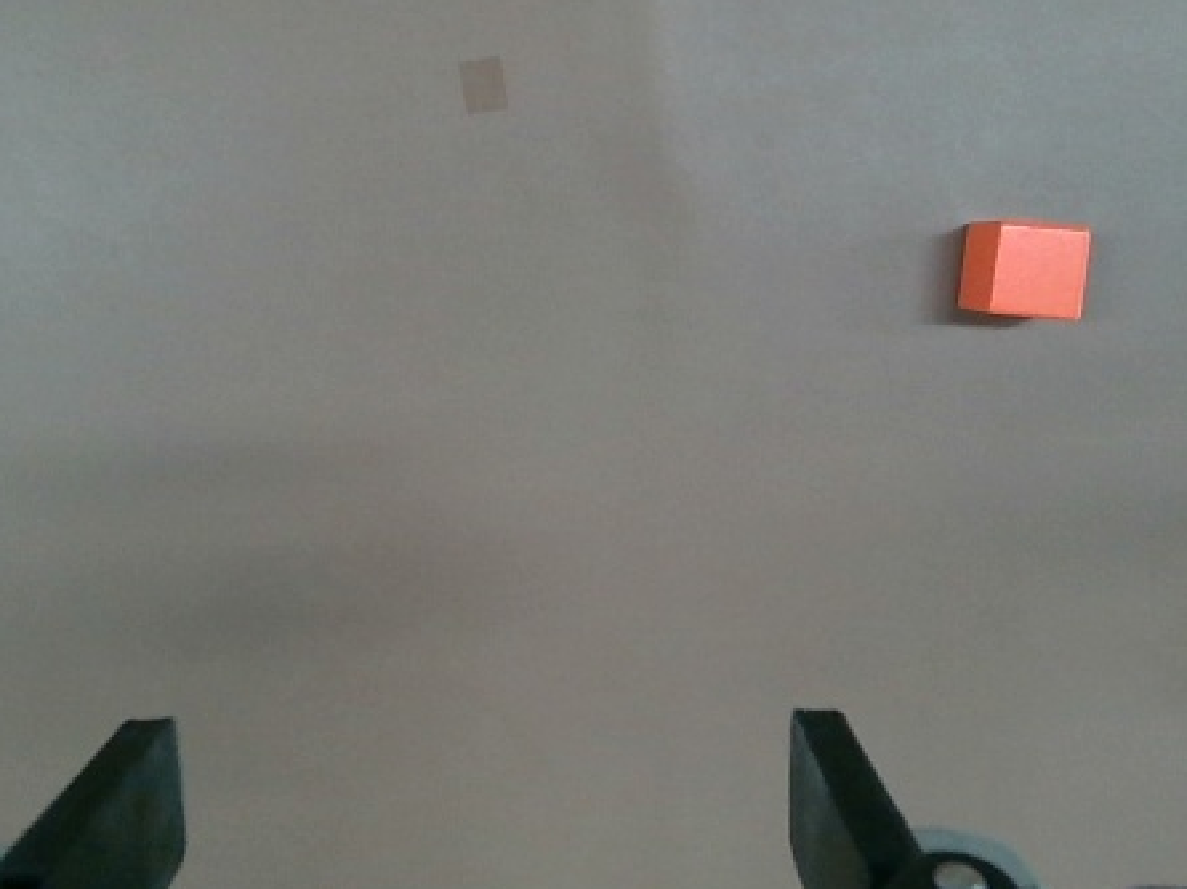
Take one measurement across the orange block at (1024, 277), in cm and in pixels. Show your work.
True span ≈ 4.9 cm
Edge pixels: (1021, 314), (1029, 221)
Span in the image = √((1029 − 1021)² + (314 − 221)²) = 93 px
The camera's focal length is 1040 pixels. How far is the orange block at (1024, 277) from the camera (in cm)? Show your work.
Distance = focal length × true span / span in the image = 1040 × 4.9 / 93 = 54.8 cm
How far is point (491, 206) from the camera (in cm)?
58.6
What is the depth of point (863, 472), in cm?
59.8
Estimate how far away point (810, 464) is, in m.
0.598
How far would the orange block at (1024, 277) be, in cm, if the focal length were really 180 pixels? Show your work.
Distance = focal length × true span / span in the image = 180 × 4.9 / 93 = 9.5 cm
